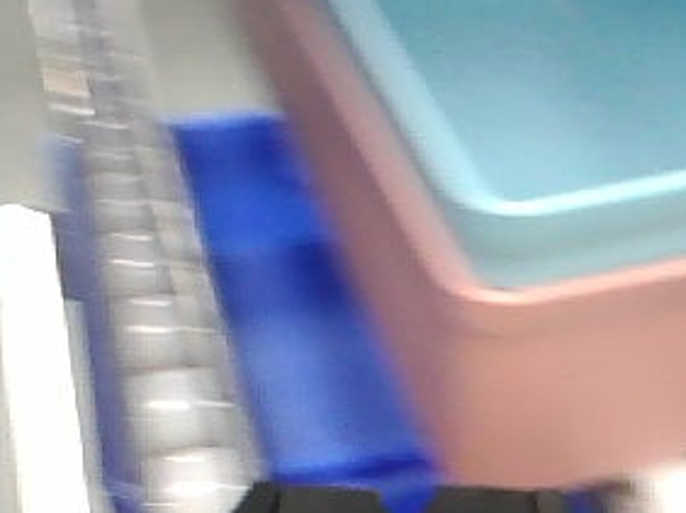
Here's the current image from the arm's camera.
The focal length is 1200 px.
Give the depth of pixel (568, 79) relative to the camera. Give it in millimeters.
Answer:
around 477 millimeters
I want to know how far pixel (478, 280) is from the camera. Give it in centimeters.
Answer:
around 29.3 centimeters
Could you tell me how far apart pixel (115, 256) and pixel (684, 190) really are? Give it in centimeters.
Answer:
around 27.0 centimeters
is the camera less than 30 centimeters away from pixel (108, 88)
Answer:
no
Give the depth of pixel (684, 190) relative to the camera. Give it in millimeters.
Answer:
around 286 millimeters
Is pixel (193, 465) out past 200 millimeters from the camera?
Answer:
yes
